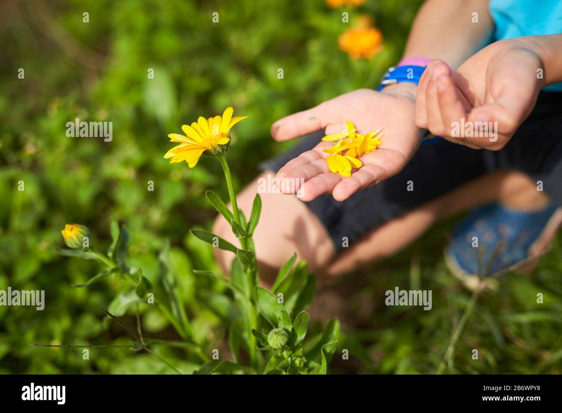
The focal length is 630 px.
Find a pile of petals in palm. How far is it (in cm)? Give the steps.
Location: (349, 148)
Edges: (327, 164), (380, 129)
Apparent size = sqrt((380 - 327)**2 + (164 - 129)**2) = 64 px
True size ~ 4.4 cm
Distance = focal length * true size / apparent size = 630 * 4.4 / 64 = 43.3 cm
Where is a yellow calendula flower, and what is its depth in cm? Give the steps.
Location: (202, 138)
Edges: (166, 158), (247, 116)
Apparent size = sqrt((247 - 166)**2 + (158 - 116)**2) = 91 px
True size ~ 5.7 cm
Distance = focal length * true size / apparent size = 630 * 5.7 / 91 = 39.5 cm
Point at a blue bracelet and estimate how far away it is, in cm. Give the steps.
Location: (410, 78)
Edges: (397, 67), (433, 143)
Apparent size = sqrt((433 - 397)**2 + (143 - 67)**2) = 84 px
True size ~ 6.6 cm
Distance = focal length * true size / apparent size = 630 * 6.6 / 84 = 49.5 cm
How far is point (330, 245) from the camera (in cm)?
53.9
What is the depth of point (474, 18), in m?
0.515
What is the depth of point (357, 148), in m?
0.433
